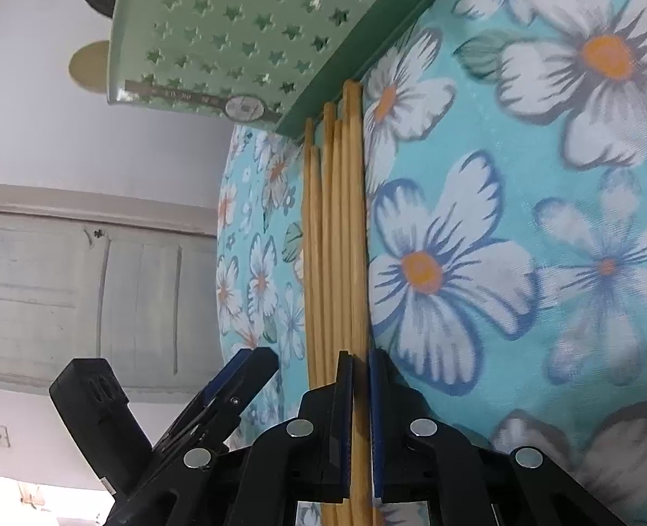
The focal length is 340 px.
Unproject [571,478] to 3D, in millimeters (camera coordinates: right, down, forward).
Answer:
(52, 47, 46)

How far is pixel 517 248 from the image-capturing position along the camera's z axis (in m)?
0.072

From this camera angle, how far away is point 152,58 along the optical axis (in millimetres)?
133

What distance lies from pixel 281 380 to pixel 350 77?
0.573 ft

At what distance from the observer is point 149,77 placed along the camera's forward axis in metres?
0.145

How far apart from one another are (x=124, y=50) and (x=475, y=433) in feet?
0.703

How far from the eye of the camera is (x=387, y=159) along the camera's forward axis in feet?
0.395

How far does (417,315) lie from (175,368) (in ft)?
5.268

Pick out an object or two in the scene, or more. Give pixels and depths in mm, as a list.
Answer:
- floral-clothed bench [603,250]: 52 mm

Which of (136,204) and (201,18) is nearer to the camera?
(201,18)

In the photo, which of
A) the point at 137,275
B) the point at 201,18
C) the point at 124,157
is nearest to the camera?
the point at 201,18

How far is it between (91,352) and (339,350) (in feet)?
5.293

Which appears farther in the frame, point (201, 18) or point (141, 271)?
point (141, 271)

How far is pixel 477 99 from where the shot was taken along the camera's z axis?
0.085m

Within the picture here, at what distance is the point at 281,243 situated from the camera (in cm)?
20.3

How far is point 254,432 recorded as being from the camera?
0.225m

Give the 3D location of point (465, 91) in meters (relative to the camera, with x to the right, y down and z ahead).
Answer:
(0.043, -0.055, 0.089)

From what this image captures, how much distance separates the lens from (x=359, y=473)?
109 millimetres
